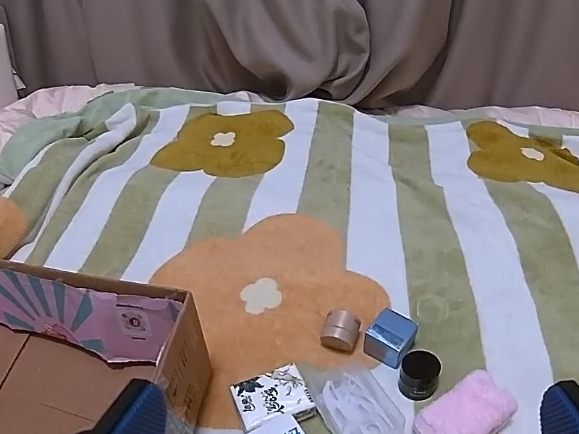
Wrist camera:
Q: Determine whether the small blue box at pixel <388, 338> is narrower than 2 centimetres. Answer yes or no.
A: no
Q: Who's closer to the camera, the small blue box at pixel <388, 338> or the pink fluffy towel?
A: the pink fluffy towel
